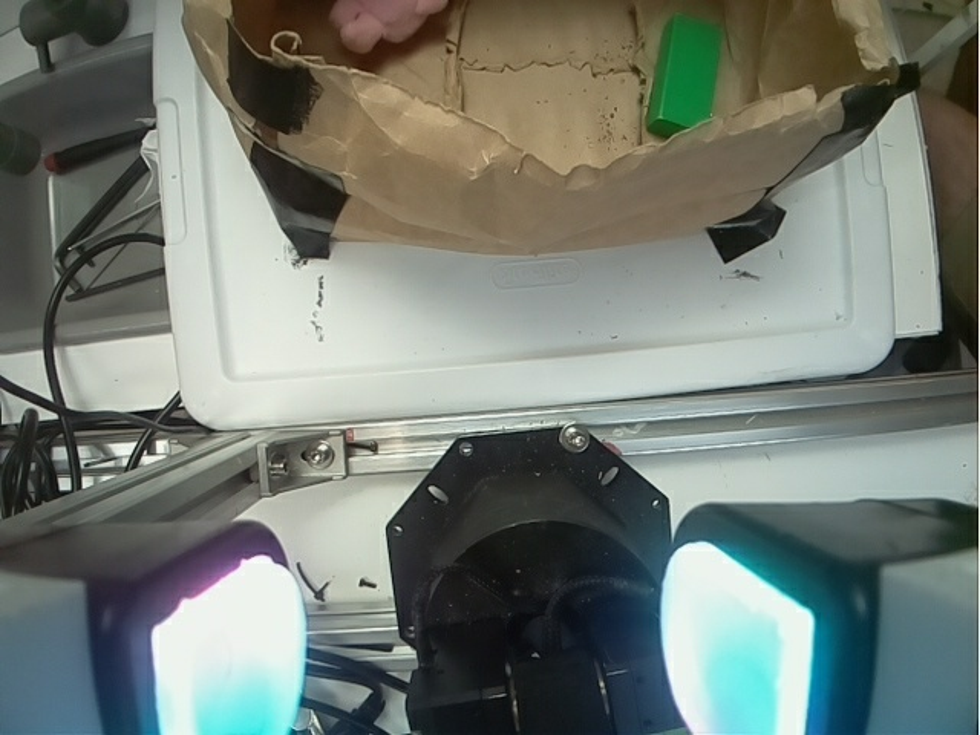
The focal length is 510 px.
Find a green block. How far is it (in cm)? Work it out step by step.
Position in the image: (682, 95)
Endpoints: (655, 73), (716, 83)
Apparent span = √((716 − 655)² + (83 − 73)²) = 62 px
Actual span ≈ 3.3 cm
Depth = focal length × actual span ÷ apparent span = 510 × 3.3 ÷ 62 = 27.1 cm
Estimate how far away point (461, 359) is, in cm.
28.3
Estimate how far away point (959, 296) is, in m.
0.28
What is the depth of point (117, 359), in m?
0.31
